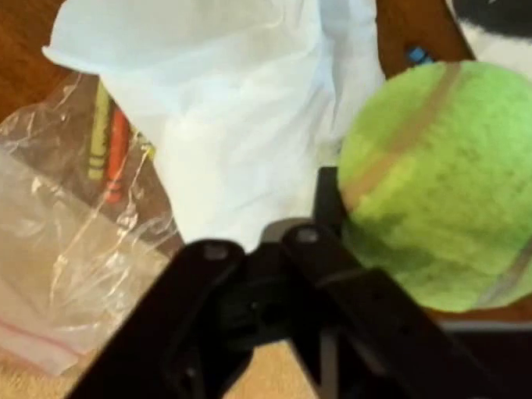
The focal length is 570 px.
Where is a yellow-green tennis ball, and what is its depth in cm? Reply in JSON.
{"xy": [460, 169], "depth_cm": 12.2}
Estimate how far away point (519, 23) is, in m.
0.301
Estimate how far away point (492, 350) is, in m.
0.090
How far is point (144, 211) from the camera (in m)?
0.326
